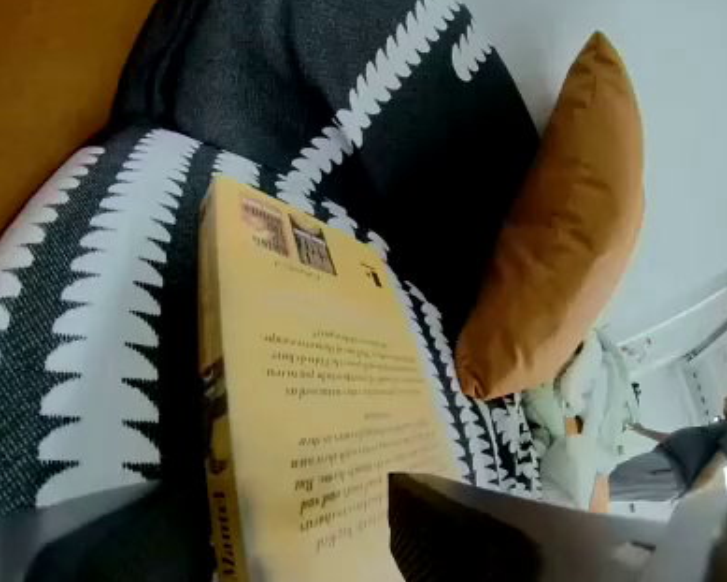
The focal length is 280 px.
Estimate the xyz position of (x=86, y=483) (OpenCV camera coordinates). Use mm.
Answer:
(-93, 64, 52)

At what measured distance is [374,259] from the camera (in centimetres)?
25.3

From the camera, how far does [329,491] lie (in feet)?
0.316

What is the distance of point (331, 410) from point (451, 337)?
0.286m

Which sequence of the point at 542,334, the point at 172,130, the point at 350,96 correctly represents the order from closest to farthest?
the point at 172,130, the point at 350,96, the point at 542,334

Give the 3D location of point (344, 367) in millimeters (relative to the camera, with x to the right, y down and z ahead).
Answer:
(-9, 40, 145)

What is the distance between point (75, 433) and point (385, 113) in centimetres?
38.0

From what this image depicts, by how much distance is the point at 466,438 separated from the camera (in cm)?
27.4

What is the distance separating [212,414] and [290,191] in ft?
0.871

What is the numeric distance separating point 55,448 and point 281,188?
0.293m

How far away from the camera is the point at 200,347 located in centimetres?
10.8

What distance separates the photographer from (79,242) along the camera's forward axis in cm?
10.2

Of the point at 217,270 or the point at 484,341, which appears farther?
the point at 484,341

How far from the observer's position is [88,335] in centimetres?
8.3

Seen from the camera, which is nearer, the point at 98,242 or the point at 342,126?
the point at 98,242

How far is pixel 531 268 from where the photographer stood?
1.093 ft

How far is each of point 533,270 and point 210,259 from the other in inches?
13.56

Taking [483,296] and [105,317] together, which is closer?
[105,317]

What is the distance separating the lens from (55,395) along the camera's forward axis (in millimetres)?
61

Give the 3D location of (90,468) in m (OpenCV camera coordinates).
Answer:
(-0.094, 0.060, 0.056)

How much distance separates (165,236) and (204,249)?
3.7cm

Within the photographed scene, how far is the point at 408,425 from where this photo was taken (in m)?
0.159

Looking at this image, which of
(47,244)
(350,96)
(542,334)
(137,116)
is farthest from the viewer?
(542,334)
